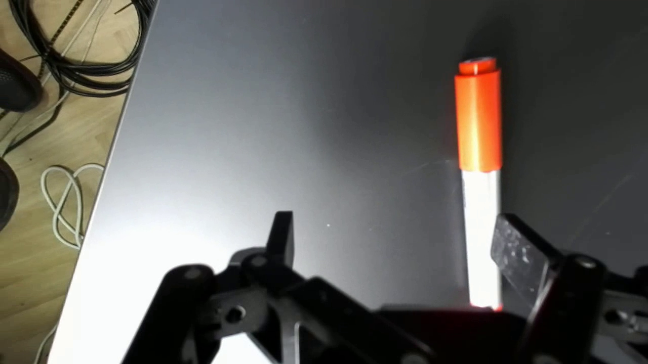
Measured from the camera, pixel <14, 286> sits behind pixel <92, 306> by 92 centimetres.
Measured from the camera, pixel <55, 317> sits behind pixel <188, 200> by 99 centimetres.
Measured from the camera, pixel <49, 136> sits behind pixel <478, 289> by 77 centimetres.
The distance between the lens and pixel <210, 198> is 19 centimetres.
As the crow flies, pixel <55, 317> to pixel <49, 136> is 60 centimetres.
Going straight from pixel <210, 198> to pixel <92, 306> covers 10 centimetres.
The distance of pixel <478, 289> from pixel <188, 200> is about 16 centimetres.
